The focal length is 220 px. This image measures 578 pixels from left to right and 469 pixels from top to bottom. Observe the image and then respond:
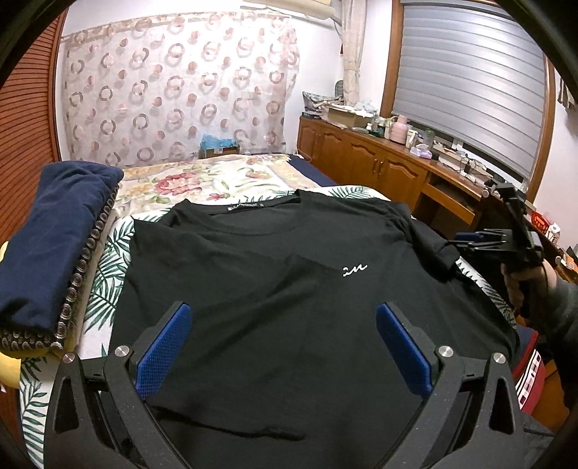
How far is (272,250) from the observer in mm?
275

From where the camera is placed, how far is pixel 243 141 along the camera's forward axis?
2037 mm

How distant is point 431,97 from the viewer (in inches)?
48.99

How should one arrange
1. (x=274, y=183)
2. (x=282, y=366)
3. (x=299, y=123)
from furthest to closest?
(x=299, y=123)
(x=274, y=183)
(x=282, y=366)

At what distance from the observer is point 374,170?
59.82 inches

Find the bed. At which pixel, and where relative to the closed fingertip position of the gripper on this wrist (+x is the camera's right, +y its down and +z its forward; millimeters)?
(224,177), offset (-324, -395, 1028)

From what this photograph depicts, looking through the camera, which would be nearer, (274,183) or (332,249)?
(332,249)

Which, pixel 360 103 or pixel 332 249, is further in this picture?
pixel 360 103

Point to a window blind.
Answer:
(473, 79)

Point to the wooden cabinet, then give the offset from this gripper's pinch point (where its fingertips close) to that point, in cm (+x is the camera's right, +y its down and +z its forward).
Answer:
(365, 159), offset (63.6, -68.9, 144.5)

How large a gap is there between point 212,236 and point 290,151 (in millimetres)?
2301

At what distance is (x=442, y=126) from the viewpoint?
127.6 centimetres

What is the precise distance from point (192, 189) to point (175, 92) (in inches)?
48.78

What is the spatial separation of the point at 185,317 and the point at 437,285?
300 mm

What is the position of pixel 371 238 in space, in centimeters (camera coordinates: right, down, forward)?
(13.4, -0.7, 32.3)

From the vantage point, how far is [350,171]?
1.745 meters

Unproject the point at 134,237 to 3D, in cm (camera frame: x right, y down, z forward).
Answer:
(-19.1, -0.7, 24.0)

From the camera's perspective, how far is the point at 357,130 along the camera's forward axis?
5.449ft

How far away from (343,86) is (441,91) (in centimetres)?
103.8

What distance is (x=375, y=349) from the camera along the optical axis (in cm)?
17.6
